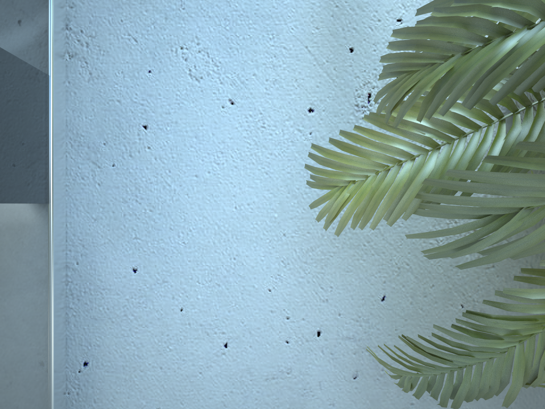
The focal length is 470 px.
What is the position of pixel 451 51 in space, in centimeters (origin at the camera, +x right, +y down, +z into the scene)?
(16, -14, 43)

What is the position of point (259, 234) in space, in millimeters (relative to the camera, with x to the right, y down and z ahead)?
(-26, 61, 979)

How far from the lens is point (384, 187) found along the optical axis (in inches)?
23.5

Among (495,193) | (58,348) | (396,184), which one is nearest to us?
(495,193)

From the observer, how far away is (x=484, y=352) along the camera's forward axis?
598 millimetres

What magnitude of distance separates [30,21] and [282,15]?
477mm

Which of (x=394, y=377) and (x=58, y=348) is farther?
(x=58, y=348)

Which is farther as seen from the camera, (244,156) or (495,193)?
(244,156)

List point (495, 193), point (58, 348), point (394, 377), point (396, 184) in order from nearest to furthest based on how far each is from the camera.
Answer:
point (495, 193) → point (396, 184) → point (394, 377) → point (58, 348)

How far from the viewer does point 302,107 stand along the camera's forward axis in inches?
38.6

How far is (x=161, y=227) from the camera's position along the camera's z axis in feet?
3.21

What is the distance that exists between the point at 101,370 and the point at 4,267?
34cm

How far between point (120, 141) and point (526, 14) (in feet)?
2.51

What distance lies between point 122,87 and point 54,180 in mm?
235

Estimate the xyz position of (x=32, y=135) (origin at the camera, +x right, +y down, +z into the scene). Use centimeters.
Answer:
(-43, -13, 85)

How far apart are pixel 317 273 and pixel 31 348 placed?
55cm

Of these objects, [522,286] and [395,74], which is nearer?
[395,74]

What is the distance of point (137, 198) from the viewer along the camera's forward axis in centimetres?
98

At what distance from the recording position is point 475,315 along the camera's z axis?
1.93 ft

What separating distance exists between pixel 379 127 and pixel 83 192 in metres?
0.66

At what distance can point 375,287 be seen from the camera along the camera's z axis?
979 millimetres

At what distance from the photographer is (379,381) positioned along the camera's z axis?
3.21 ft

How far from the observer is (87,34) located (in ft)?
3.21
